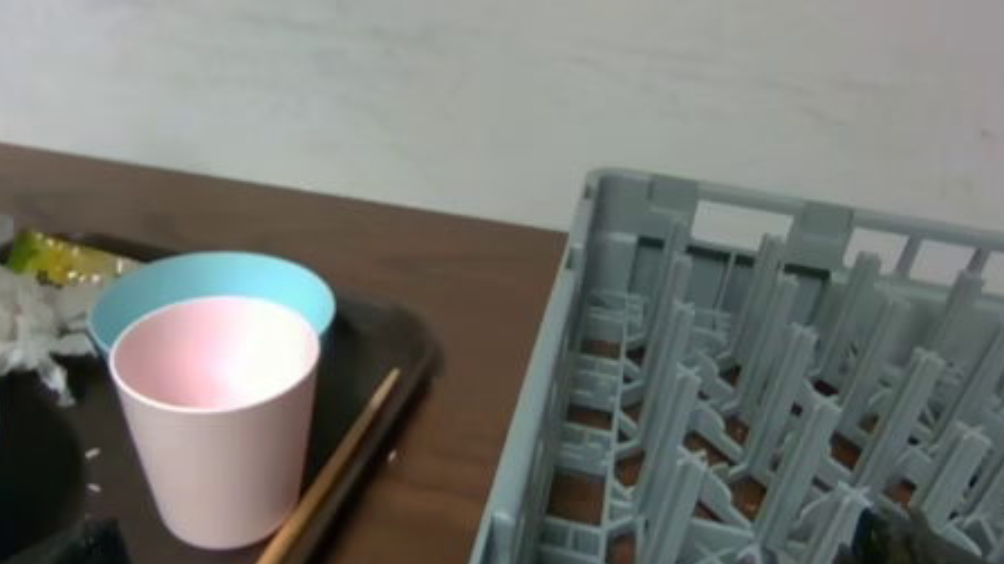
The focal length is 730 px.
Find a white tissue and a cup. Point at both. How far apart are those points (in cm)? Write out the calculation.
White tissue: pixel (14, 316), depth: about 37.2 cm
Cup: pixel (218, 354), depth: about 30.4 cm
Gap in the image plane: about 13.0 cm
Depth gap = 37.2 - 30.4 = 6.8 cm
Distance = sqrt(gap in the image plane^2 + depth gap^2) = sqrt(13.0^2 + 6.8^2) = 14.7 cm
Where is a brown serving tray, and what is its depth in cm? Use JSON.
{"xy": [377, 339], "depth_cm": 43.3}
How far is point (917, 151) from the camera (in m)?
0.542
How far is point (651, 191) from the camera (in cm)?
46.8
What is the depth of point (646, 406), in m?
0.369
